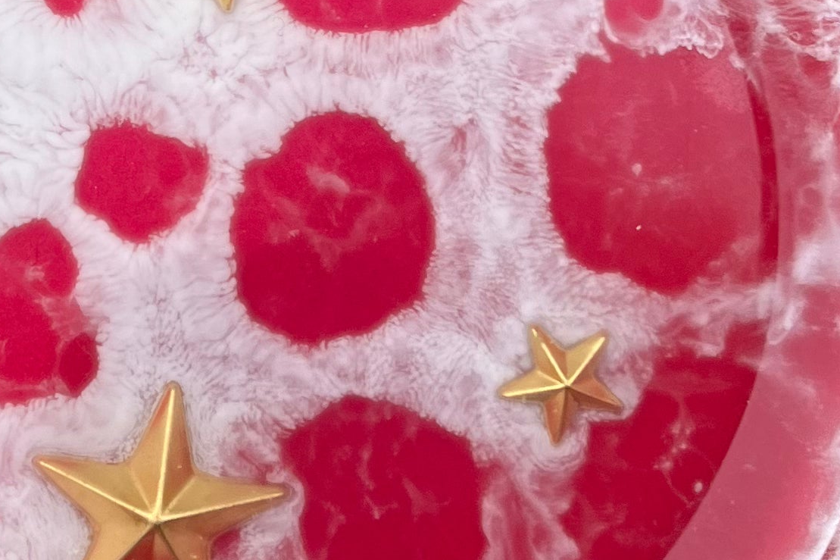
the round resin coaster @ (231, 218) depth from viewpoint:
0.166 metres.
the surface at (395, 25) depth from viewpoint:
0.168 metres.
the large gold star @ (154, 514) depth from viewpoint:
0.156 metres.
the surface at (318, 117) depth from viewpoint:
0.167 metres.
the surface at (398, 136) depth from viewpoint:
0.166 metres.
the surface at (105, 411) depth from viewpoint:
0.164 metres.
